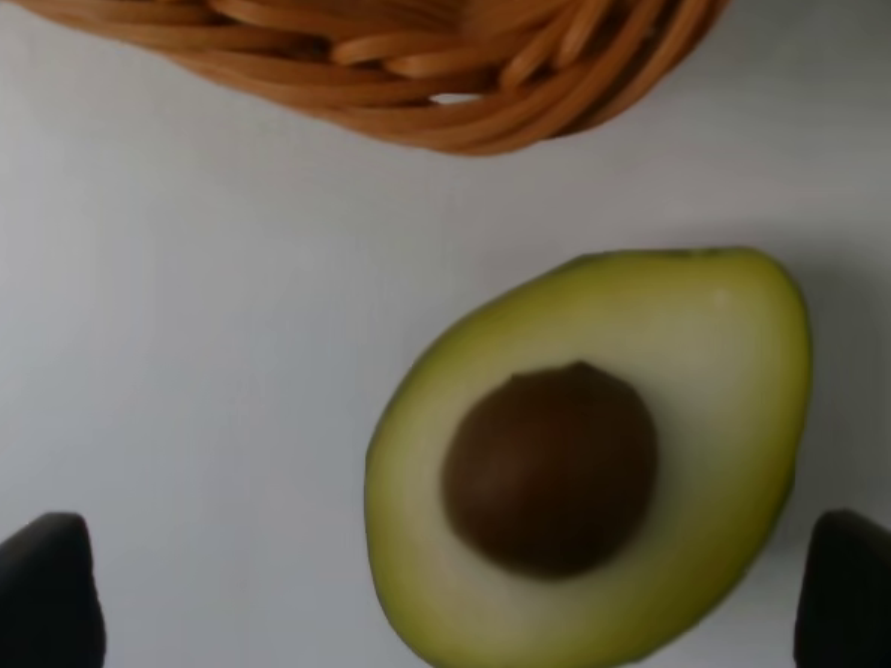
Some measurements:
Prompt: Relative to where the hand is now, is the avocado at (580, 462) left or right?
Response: right

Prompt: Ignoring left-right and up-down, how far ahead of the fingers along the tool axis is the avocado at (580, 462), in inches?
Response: 1.2

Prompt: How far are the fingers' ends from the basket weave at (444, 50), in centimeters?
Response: 6.5

